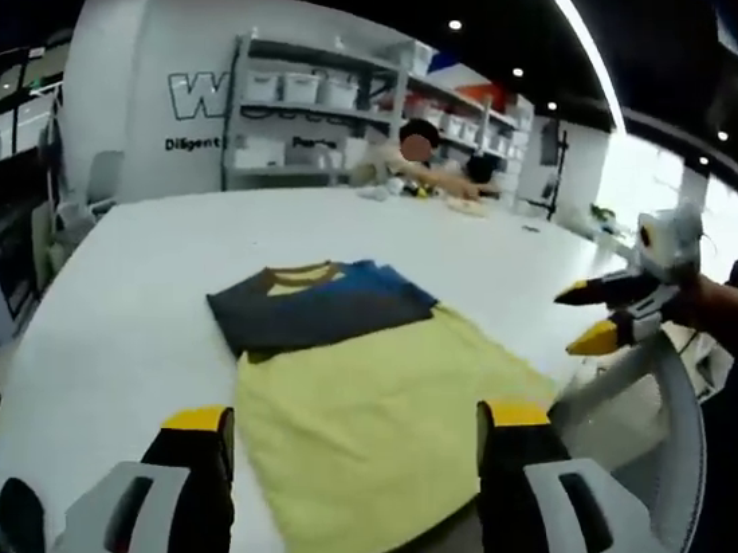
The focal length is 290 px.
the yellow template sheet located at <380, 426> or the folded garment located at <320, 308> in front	the yellow template sheet
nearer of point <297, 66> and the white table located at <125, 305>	the white table located at <125, 305>
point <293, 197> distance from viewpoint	1.00 m
